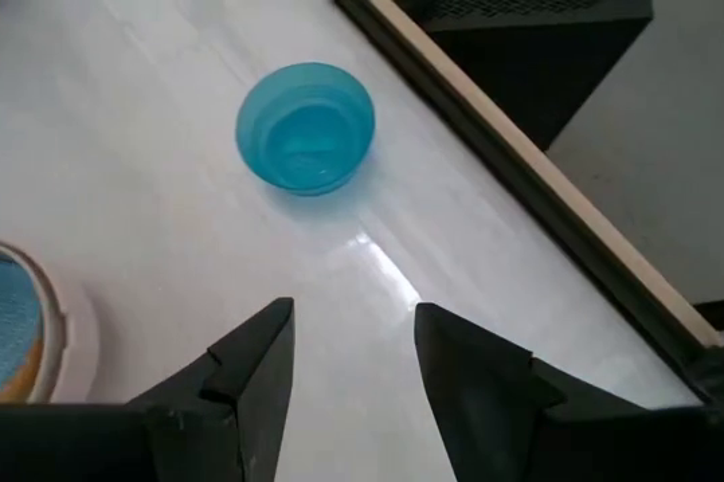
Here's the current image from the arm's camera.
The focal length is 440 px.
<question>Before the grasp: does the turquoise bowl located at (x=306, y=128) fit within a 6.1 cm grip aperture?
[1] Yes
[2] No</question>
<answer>[2] No</answer>
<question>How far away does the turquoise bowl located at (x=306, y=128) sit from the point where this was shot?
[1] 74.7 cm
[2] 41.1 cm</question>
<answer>[2] 41.1 cm</answer>
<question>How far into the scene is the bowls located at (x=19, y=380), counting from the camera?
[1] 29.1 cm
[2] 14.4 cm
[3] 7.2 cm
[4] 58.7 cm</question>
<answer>[1] 29.1 cm</answer>
